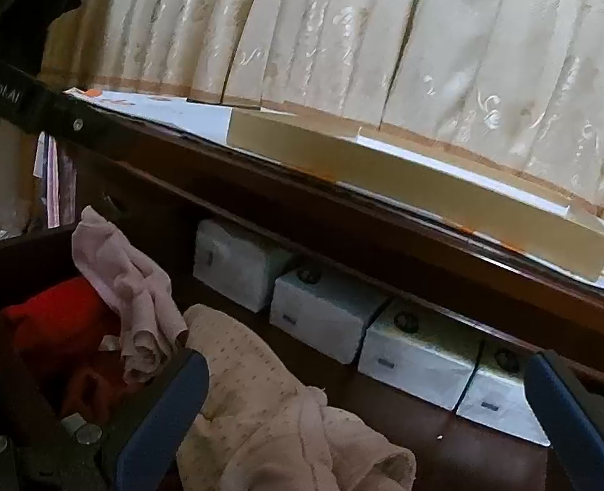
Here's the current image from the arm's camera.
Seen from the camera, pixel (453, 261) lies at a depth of 22 cm.
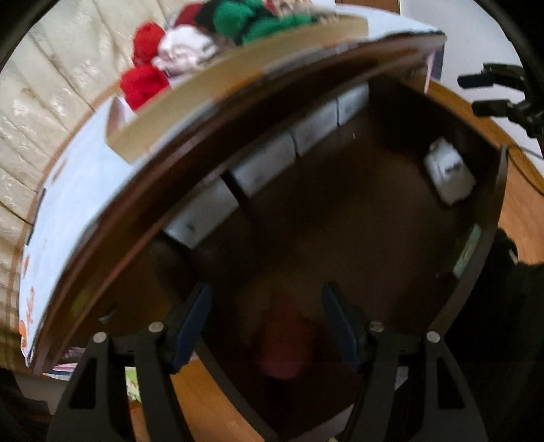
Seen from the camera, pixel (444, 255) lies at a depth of 18 cm.
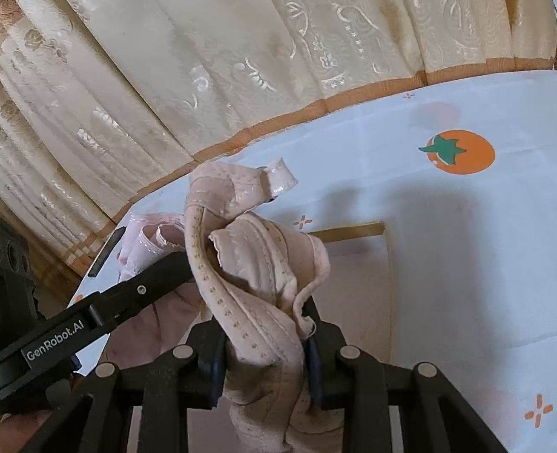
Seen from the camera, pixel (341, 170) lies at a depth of 30 cm.
